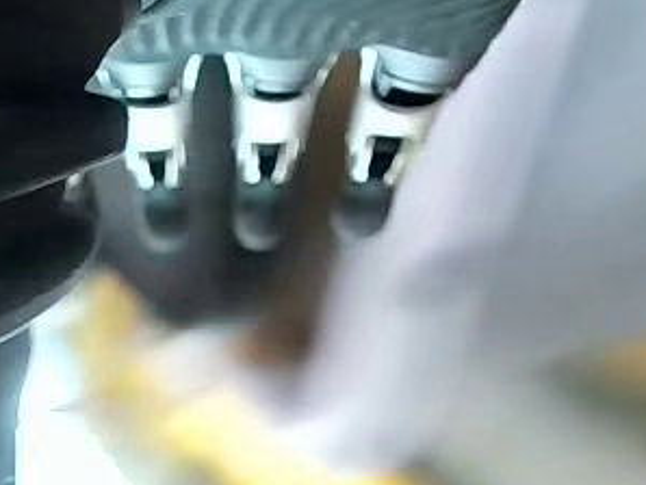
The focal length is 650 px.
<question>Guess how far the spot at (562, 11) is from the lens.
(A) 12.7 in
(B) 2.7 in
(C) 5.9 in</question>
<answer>(A) 12.7 in</answer>
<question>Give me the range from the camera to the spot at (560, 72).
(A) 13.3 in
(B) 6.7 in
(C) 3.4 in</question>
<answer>(A) 13.3 in</answer>
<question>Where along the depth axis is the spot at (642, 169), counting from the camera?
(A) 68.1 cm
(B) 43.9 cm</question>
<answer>(B) 43.9 cm</answer>
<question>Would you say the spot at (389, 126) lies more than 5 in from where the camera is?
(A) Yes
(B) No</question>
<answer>(A) Yes</answer>
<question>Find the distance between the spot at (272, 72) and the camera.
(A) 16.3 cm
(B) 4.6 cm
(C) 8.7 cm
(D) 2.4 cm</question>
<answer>(A) 16.3 cm</answer>
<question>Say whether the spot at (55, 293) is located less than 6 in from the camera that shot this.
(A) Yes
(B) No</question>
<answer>(A) Yes</answer>
